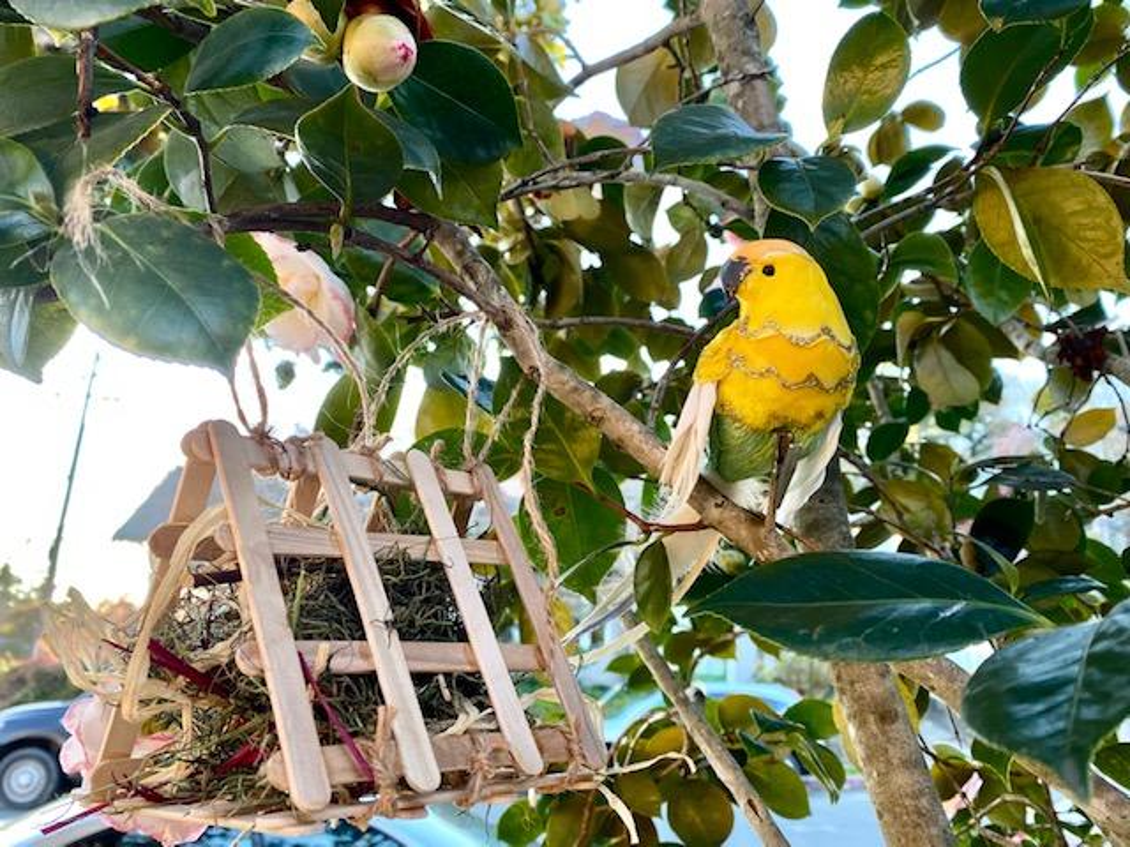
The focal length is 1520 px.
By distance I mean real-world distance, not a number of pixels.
The spot at pixel 853,690 lies at a distance from the spot at pixel 869,83 of about 23 centimetres.
The wooden birdhouse at 378,659 lies at a distance from the parrot perched on branch at 754,408 of about 15 centimetres.
The spot at pixel 1028,696 lies at a distance from the popsicle stick at 272,623 of about 20 centimetres.
